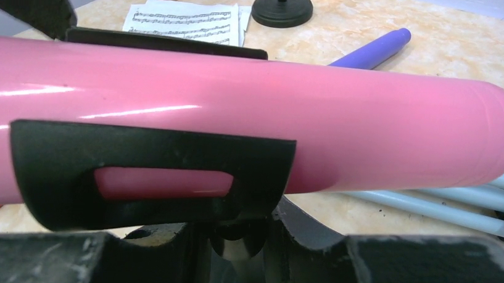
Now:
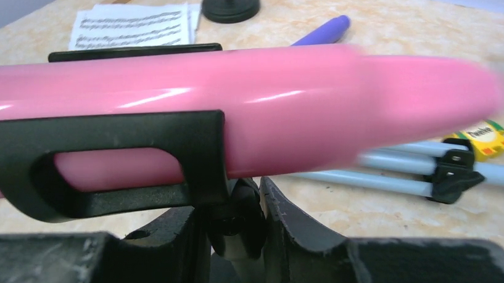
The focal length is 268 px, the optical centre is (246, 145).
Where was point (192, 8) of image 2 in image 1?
[243, 10]
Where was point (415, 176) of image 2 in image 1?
[484, 210]
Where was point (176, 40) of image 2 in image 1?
[224, 40]
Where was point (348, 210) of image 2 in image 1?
hidden
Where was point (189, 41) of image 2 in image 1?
[238, 41]
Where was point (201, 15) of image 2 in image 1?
[251, 17]
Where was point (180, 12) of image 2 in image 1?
[230, 13]
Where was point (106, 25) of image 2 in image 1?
[157, 20]
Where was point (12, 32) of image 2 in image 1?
hidden
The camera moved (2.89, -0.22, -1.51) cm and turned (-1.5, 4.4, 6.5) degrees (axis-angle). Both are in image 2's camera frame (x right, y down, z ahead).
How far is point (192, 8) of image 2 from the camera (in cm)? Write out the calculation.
Match in image 1: (243, 10)
Lens distortion: small
Corrected for the turn = (243, 10) rotated by (1.5, -4.4, -6.5) degrees = (206, 3)
Shift in x = 206 - 192 = 14 px
Pixels from centre = 206 - 246 = -40 px
Depth = (focal length * move right - pixels from centre * move ahead) / shift = (268 * 2.89 - (-40) * (-1.51)) / 14 = (774.52 - 60.4) / 14 = 714.12 / 14 = 51.0 cm
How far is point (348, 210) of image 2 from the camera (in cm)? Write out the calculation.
Match in image 1: hidden, so can't triangulate
Depth by eye ≈ 26.1 cm
